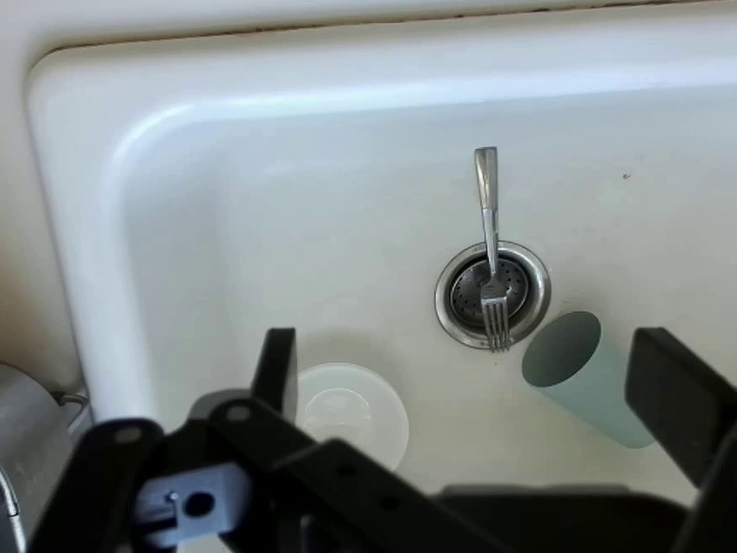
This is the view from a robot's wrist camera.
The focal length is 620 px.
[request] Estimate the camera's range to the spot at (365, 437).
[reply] 612mm
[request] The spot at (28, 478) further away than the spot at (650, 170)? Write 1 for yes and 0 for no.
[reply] 0
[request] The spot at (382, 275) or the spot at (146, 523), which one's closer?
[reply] the spot at (146, 523)
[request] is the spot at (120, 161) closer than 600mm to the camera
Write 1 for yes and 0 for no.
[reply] 1
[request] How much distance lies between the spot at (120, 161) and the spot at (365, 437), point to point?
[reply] 365mm
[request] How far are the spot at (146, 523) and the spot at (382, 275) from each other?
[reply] 487mm
